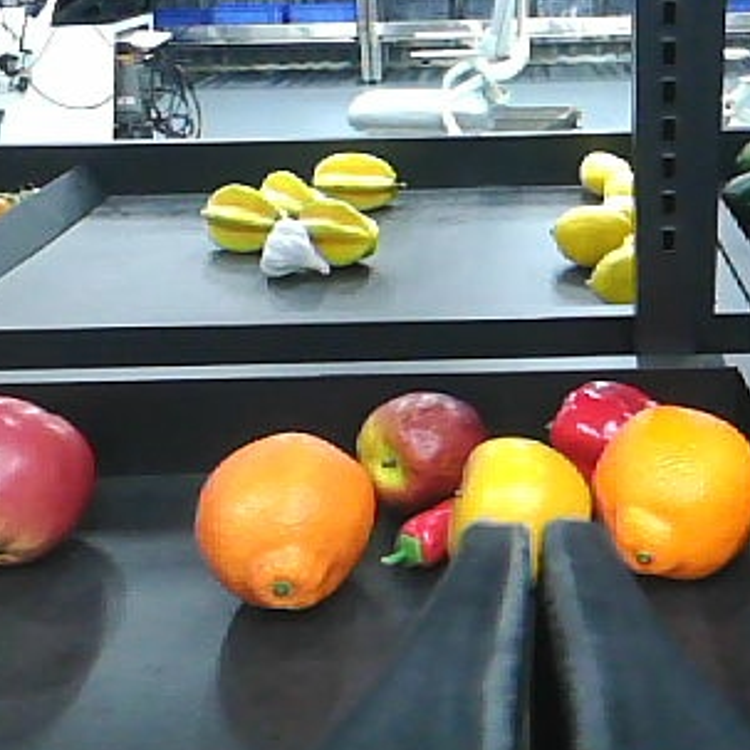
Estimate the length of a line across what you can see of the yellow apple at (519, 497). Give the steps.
Actual size ≈ 7.1 cm
Opposite edges: (459, 492), (590, 504)
Apparent size = √((590 − 459)² + (504 − 492)²) = 132 px
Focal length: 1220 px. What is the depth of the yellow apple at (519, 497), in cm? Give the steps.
Depth = focal length × actual size ÷ apparent size = 1220 × 7.1 ÷ 132 = 65.6 cm
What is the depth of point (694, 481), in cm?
65.1
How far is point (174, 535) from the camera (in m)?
0.750
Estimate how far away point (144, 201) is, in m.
1.561
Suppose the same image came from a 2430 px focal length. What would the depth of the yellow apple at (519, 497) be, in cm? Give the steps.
Depth = focal length × actual size ÷ apparent size = 2430 × 7.1 ÷ 132 = 130.7 cm
